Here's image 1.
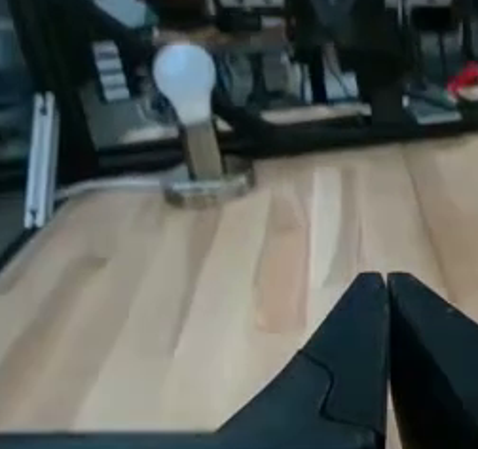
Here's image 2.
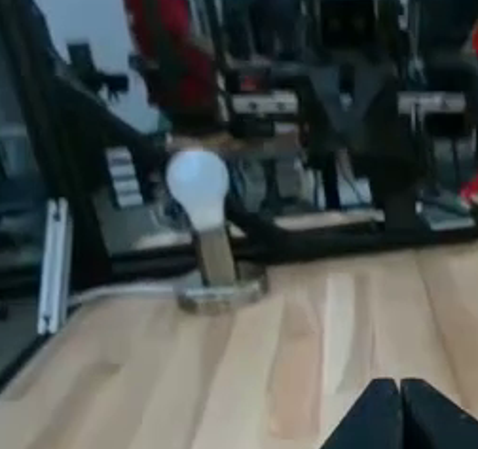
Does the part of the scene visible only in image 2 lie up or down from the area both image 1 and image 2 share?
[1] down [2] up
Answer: [2] up
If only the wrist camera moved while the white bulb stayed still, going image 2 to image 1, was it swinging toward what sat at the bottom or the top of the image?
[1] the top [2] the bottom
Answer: [2] the bottom
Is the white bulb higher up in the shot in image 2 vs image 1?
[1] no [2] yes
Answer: [1] no
